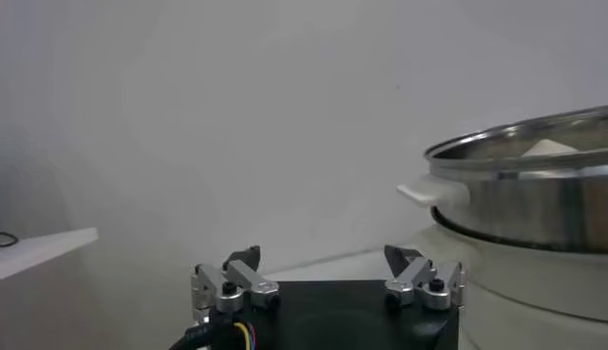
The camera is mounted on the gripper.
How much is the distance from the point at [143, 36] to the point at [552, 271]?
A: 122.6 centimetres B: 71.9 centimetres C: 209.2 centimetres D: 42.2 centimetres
B
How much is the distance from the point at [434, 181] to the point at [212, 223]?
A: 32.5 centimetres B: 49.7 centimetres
B
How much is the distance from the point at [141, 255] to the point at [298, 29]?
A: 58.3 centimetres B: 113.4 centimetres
A
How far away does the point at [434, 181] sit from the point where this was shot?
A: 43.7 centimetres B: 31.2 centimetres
B
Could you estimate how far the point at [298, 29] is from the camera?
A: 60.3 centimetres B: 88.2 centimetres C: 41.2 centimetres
A
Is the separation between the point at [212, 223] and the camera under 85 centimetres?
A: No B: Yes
B
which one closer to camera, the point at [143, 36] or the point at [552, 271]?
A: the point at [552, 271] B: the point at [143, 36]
A
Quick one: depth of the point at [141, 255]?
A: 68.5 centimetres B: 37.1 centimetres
A
